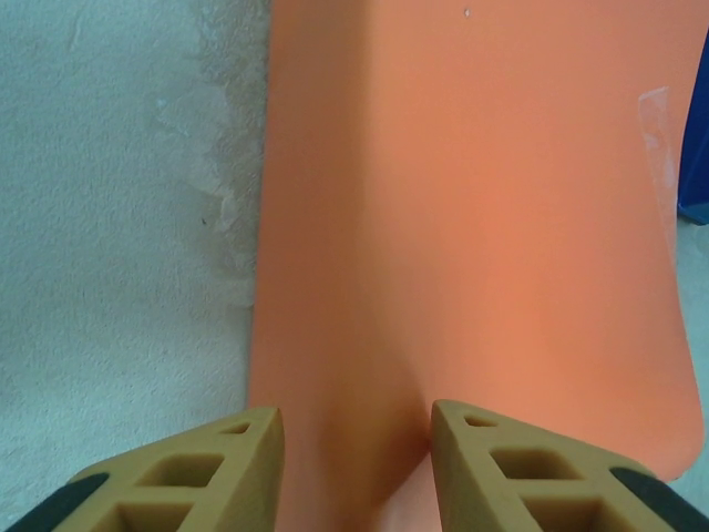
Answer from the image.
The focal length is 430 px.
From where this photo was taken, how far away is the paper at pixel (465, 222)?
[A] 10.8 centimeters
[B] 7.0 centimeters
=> [A] 10.8 centimeters
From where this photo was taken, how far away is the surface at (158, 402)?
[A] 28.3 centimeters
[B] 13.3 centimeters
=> [B] 13.3 centimeters
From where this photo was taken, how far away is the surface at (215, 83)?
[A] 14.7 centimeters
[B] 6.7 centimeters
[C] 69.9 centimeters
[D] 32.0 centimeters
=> [A] 14.7 centimeters
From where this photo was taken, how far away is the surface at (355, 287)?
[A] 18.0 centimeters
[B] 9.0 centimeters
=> [B] 9.0 centimeters
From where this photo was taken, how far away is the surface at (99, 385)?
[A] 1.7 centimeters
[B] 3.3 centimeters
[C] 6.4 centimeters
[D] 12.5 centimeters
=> [D] 12.5 centimeters
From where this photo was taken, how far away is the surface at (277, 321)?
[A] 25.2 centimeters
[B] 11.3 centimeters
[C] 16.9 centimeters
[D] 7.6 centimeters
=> [B] 11.3 centimeters
